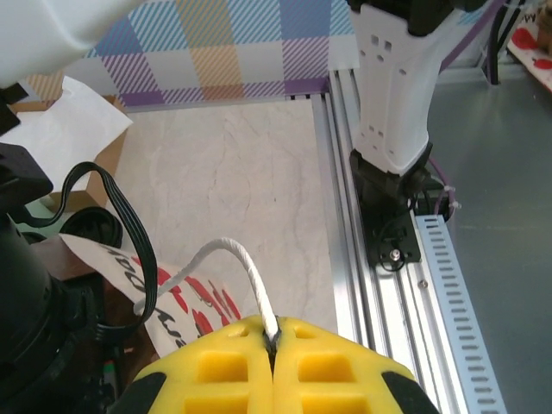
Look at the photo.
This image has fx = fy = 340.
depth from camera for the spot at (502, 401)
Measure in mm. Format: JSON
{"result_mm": 370}
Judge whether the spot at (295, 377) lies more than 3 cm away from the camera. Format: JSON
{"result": true}
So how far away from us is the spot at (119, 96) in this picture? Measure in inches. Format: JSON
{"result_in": 28.5}
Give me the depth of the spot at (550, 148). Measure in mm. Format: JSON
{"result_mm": 542}
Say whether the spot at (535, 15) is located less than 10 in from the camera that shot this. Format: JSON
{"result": false}
